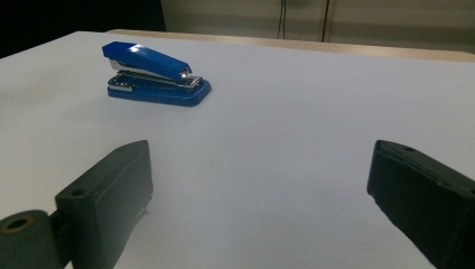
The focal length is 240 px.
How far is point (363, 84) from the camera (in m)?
0.29
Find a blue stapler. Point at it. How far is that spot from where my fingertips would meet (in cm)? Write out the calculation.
Where the fingertips would meet: pixel (256, 148), depth ≈ 11.2 cm
Blue stapler: pixel (154, 80), depth ≈ 29.1 cm
Forward = object depth − fingertip depth = 29.1 − 11.2 = 17.9 cm
Right of the fingertips ≈ -10.8 cm
Down from the fingertips ≈ -7.1 cm
Total distance = √(forward² + right² + down²) = √(17.9² + (-10.8)² + (-7.1)²) = 22.1 cm
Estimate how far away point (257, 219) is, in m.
0.16
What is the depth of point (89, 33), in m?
0.57
